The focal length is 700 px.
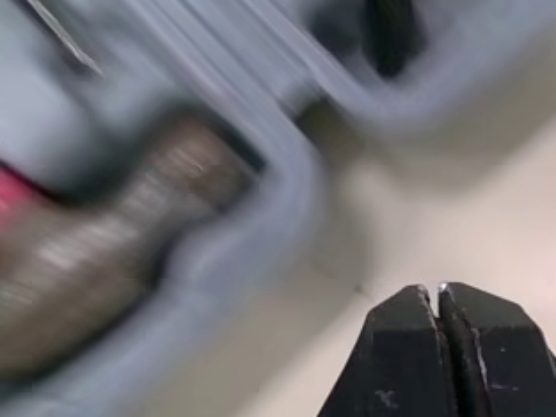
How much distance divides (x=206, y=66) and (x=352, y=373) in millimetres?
72

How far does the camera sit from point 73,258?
118mm

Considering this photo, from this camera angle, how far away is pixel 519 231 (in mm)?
125

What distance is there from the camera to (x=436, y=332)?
75 mm

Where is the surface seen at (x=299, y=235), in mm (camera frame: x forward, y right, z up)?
(116, 4, -5)

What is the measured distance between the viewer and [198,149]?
0.401 ft

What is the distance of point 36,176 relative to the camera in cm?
12.5

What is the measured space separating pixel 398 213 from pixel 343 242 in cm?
1.2

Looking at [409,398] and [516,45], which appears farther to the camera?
[516,45]

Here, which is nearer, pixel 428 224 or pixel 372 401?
pixel 372 401

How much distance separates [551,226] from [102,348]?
3.26 inches

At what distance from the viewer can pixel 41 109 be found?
0.421 ft

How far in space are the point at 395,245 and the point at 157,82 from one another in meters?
0.05

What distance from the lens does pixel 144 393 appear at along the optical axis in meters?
0.11

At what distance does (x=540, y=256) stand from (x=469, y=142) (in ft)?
0.08

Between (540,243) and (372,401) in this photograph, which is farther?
(540,243)

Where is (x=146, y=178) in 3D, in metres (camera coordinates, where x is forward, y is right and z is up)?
(0.122, -0.022, 0.005)

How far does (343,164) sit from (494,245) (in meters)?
0.03

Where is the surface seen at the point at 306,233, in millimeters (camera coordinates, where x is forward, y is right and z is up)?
(117, 5, -4)

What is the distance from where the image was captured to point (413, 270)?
0.407 feet

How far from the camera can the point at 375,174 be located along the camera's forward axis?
12.8 cm
